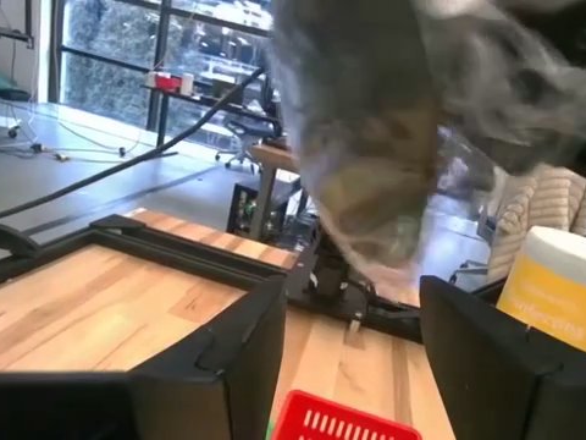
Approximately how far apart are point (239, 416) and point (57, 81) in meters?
5.772

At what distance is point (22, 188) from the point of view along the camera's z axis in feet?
9.574

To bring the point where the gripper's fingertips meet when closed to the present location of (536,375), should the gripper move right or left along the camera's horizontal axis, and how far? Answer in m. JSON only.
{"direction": "right", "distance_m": 0.018}

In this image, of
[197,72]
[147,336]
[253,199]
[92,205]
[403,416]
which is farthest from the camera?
[197,72]

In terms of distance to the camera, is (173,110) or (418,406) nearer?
(418,406)

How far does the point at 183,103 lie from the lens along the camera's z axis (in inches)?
175.68

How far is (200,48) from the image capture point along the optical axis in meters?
4.381

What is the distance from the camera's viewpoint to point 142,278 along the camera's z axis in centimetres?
56.1

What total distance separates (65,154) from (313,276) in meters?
4.003

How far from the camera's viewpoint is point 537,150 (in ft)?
0.385

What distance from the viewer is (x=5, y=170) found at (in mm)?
3178

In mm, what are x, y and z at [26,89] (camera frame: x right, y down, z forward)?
(-2889, -1414, 4503)

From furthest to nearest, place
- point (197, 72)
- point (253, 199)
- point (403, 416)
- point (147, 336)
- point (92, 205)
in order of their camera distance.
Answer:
point (197, 72)
point (92, 205)
point (253, 199)
point (147, 336)
point (403, 416)

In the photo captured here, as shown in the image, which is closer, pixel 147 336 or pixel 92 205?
pixel 147 336

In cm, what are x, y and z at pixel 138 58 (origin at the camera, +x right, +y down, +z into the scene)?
(-173.4, -182.8, 460.1)

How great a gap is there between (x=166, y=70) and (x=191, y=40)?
417mm

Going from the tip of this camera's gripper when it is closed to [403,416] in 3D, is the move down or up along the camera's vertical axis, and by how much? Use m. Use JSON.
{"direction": "down", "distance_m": 0.186}

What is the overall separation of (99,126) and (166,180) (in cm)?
167.2

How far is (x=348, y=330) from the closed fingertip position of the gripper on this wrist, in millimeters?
455

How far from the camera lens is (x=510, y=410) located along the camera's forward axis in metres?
0.062

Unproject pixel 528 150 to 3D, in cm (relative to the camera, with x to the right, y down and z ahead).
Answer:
(7.4, -2.2, 11.8)

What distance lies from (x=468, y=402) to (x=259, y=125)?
4.371 metres

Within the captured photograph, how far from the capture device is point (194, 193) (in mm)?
3576

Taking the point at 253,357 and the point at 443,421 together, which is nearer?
the point at 253,357

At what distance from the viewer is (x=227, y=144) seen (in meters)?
4.466

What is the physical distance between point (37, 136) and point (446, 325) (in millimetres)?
4848

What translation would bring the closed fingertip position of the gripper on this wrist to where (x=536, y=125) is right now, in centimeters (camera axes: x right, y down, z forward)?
(5.5, -4.9, 0.5)
